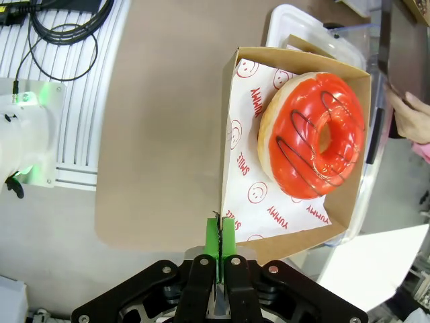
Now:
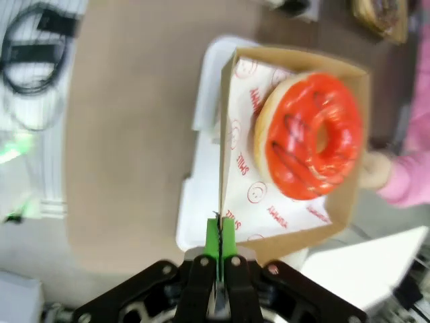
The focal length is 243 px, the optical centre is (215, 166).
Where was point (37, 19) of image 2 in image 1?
out of view
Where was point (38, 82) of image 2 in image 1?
[70, 31]
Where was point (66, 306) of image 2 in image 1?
[53, 313]
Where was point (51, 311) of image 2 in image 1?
[36, 317]
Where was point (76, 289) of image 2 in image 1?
[65, 293]
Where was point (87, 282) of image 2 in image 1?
[77, 287]
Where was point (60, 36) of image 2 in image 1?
out of view
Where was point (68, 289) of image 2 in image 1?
[57, 294]
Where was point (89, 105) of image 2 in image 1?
[146, 43]
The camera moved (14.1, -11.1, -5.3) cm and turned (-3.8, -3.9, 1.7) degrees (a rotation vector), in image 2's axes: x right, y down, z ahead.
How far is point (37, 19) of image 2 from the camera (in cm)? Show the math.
Match in image 1: out of view, so can't triangulate
Estimated depth ≈ 40.2 cm
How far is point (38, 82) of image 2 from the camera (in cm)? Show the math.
Match in image 1: (70, 31)
Lens distortion: too large to triangulate
Estimated depth ≈ 46.3 cm
